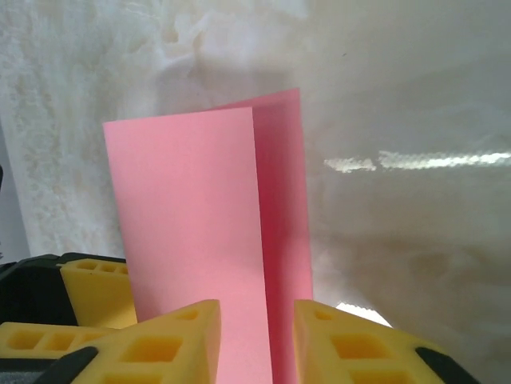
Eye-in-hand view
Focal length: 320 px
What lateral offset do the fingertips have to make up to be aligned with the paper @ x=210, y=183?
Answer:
1.5 cm to the left.
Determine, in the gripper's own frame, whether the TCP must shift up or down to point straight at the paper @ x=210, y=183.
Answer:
Up.
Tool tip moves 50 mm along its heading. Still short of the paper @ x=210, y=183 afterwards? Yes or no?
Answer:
No.
